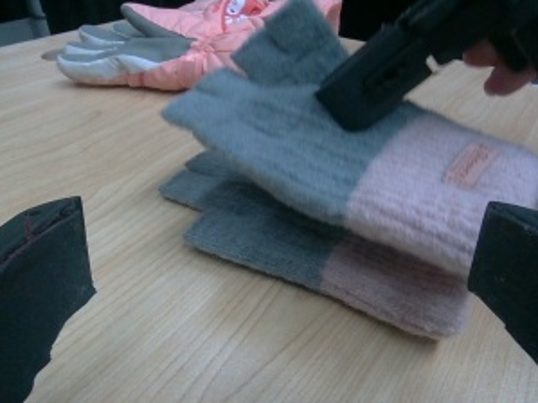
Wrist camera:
Looking through the camera, the small sewn tag is about 14.2 cm away.
The breadth of the small sewn tag is about 1.0 cm.
